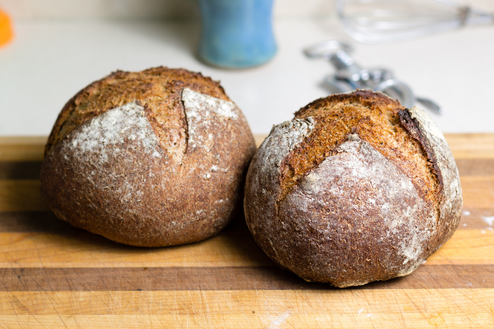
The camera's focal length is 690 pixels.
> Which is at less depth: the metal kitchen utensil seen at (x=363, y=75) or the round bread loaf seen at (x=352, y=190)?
The round bread loaf.
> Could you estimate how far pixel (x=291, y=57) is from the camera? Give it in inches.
37.5in.
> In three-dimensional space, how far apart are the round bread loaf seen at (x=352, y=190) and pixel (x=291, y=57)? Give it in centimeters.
47.2cm.
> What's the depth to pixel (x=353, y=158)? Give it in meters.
0.520m.
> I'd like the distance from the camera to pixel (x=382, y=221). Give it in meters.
0.509m.
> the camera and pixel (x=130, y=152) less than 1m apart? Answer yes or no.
Yes.
